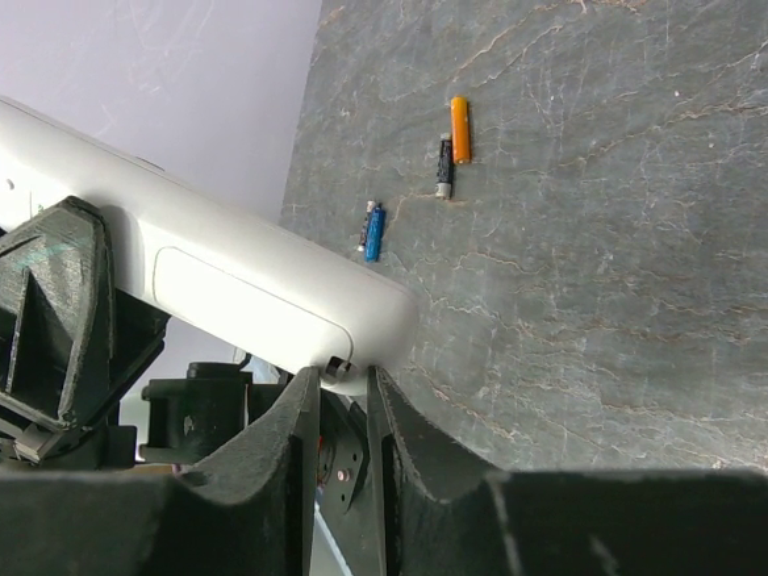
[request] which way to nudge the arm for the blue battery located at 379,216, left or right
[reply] right
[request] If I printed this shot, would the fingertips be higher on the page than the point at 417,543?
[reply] yep
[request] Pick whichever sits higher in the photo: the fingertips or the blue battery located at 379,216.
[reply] the blue battery located at 379,216
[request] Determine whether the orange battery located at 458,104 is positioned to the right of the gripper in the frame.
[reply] yep
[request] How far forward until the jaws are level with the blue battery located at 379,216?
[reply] roughly 242 mm
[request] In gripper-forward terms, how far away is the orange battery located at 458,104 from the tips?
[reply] roughly 228 mm
